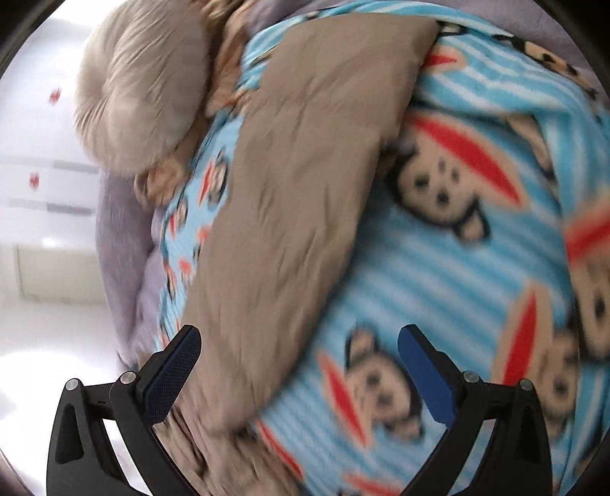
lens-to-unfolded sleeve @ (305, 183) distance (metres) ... 0.135
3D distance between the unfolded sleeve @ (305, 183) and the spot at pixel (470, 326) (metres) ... 0.121
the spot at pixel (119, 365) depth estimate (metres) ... 0.886
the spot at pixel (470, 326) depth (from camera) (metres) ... 0.090
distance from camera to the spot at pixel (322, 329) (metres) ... 0.151
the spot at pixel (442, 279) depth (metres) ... 0.102
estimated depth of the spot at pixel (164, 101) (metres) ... 0.210
